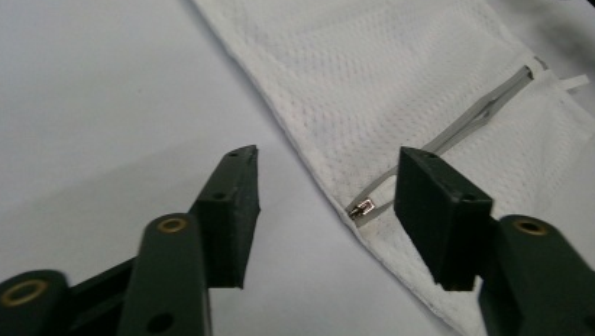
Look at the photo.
**Let me know whether the spot at <475, 41> is farther from the camera than 67 centimeters. Answer in JSON.**
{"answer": false}

**Give a pixel on the bag, and its distance along the optical axis in centimetres. Answer in JSON.**
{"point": [394, 86], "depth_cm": 21.8}

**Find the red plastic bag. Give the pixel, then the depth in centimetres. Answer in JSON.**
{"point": null, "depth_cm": null}

**The spot at <371, 196> from the spot at <42, 39>, distance, in centimetres? Answer in JSON.**
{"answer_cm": 17.8}

